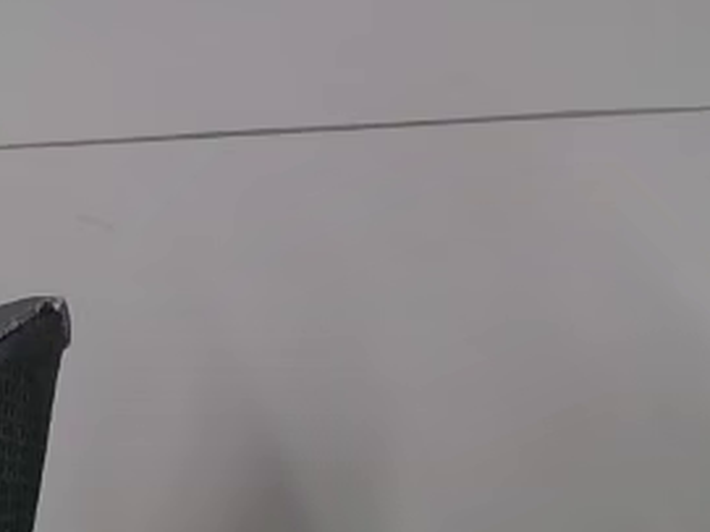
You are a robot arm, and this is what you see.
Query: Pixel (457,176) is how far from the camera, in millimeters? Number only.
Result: 231
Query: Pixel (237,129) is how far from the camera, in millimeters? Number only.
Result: 240
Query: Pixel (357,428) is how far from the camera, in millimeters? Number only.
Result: 166
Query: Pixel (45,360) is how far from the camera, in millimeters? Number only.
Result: 93
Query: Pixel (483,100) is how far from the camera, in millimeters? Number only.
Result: 259
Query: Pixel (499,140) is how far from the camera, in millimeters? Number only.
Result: 245
